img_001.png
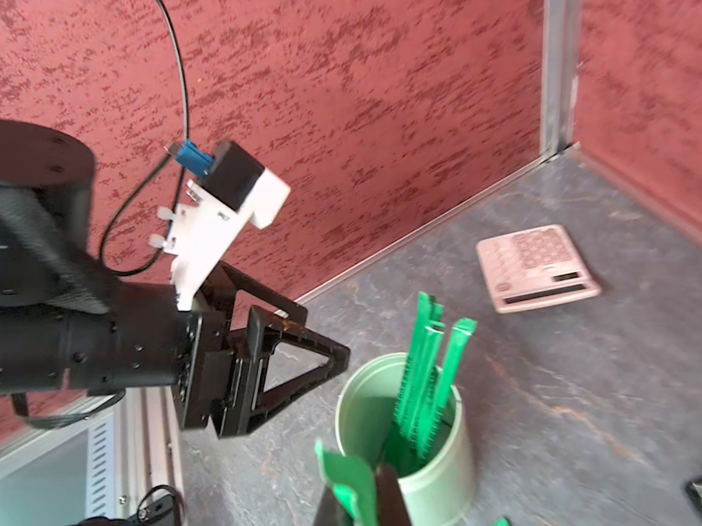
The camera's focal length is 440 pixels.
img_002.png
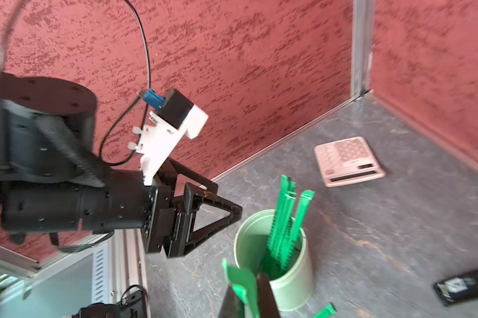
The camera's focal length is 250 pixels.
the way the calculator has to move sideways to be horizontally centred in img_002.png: left.
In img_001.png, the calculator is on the right.
